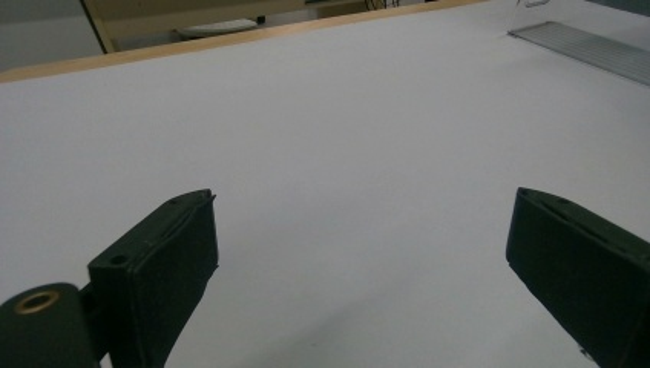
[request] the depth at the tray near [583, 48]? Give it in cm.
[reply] 37.7 cm
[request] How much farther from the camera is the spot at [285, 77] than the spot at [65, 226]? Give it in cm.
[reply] 13.6 cm
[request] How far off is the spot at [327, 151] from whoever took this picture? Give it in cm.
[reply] 23.7 cm
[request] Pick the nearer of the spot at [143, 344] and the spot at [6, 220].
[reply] The spot at [143, 344]
